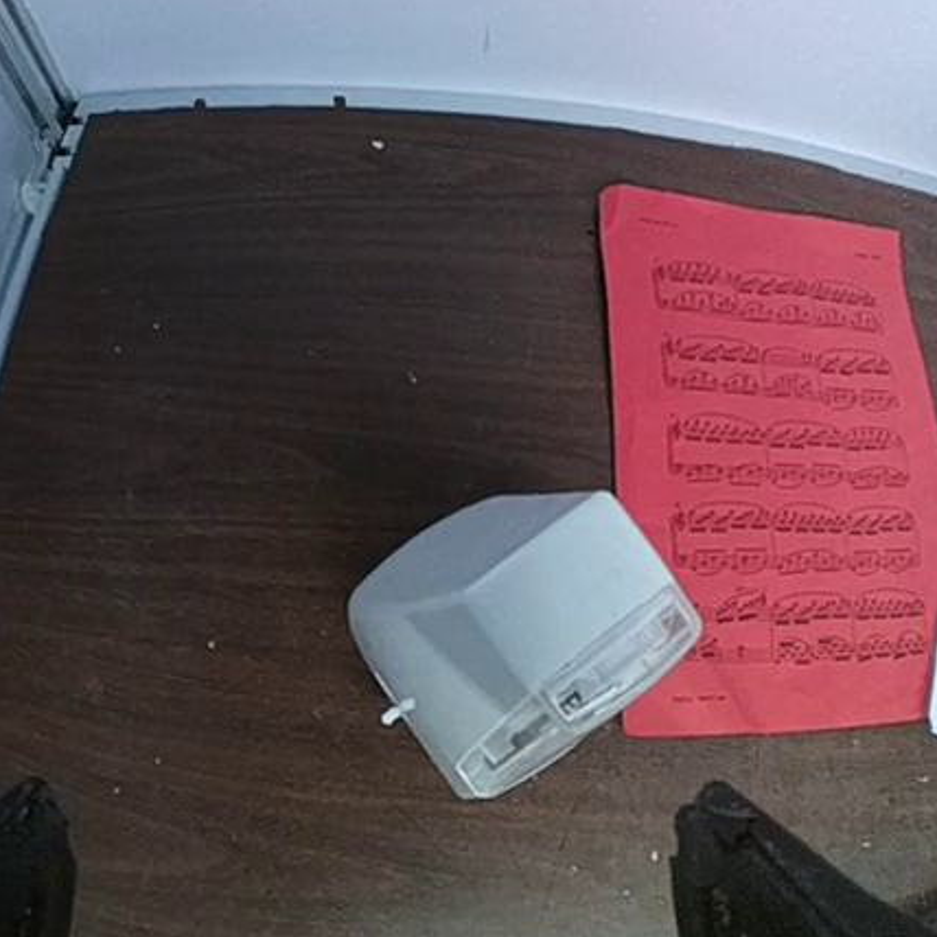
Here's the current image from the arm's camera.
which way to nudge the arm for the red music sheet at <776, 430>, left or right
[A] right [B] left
A
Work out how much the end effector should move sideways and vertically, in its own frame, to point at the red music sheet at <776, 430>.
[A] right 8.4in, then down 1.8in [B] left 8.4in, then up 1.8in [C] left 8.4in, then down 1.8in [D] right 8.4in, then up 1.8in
A
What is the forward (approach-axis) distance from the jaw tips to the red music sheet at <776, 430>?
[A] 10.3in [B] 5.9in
A
